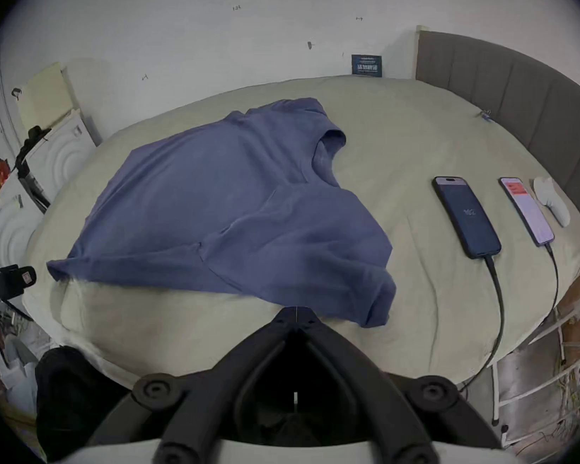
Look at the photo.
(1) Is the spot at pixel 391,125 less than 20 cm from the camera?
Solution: No.
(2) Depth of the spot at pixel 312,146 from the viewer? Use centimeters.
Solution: It's about 32.4 cm away.
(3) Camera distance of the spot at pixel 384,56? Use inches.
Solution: 28.3 in or so.
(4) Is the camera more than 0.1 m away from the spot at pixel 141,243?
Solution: Yes.
